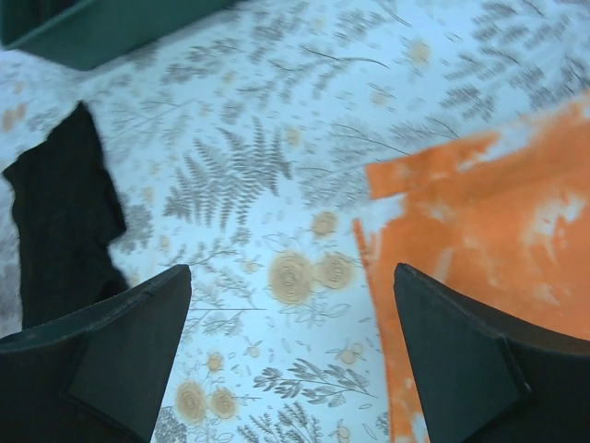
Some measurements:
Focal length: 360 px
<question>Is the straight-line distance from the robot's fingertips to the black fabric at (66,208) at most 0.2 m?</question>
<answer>No</answer>
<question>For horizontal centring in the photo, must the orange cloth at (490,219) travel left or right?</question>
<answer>Left</answer>
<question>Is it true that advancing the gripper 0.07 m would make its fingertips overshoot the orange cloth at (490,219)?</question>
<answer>Yes</answer>
